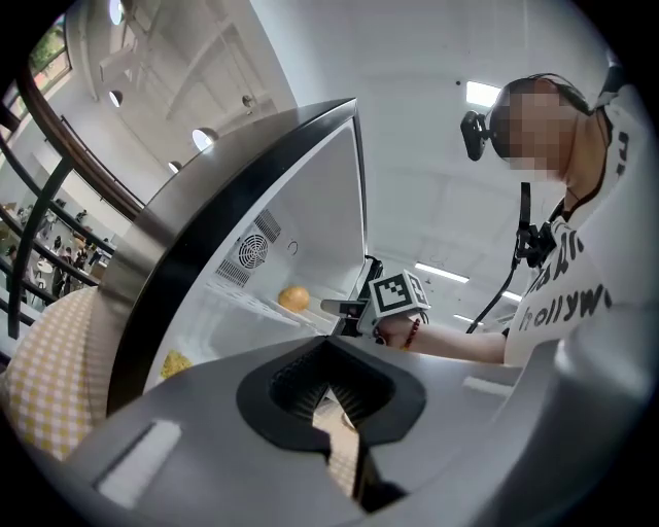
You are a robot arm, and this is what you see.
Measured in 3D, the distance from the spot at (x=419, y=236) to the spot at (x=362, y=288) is 3.56m.
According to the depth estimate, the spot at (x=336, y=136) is 0.17m from the camera.
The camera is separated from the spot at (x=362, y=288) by 0.44m.
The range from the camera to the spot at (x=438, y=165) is 1.89m.
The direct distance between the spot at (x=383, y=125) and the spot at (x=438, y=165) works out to 1.04m.
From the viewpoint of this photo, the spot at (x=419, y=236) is 3.29m away.
